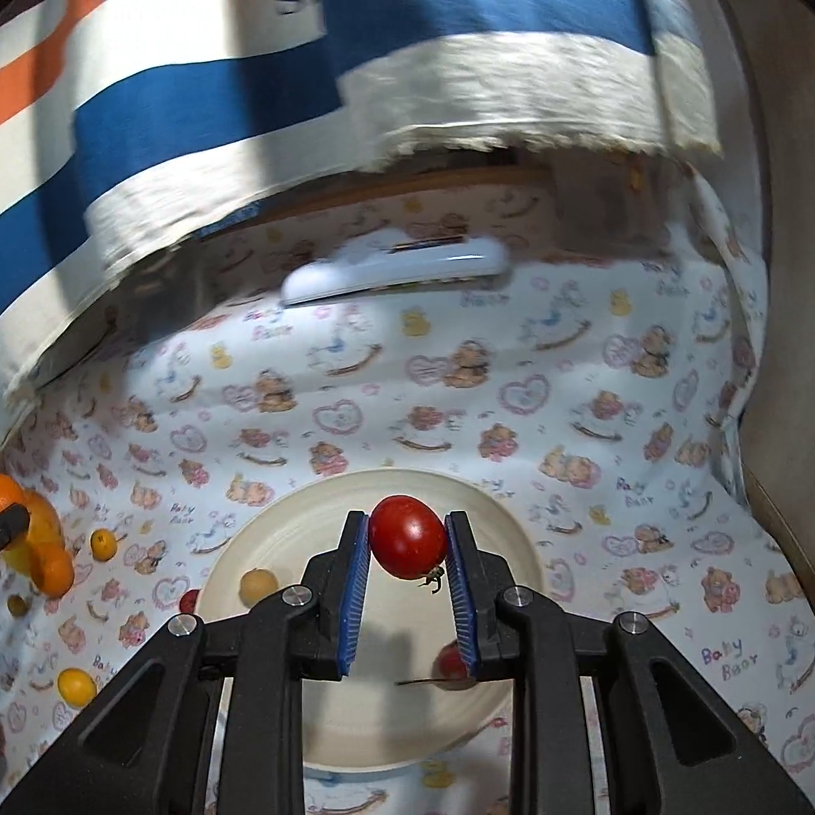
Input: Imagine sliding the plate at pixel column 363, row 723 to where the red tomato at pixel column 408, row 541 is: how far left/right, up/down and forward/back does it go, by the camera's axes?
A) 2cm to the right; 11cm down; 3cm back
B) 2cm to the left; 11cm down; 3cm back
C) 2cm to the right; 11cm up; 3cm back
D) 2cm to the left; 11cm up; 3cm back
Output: C
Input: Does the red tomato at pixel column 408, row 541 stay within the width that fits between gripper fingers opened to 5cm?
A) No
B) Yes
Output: B
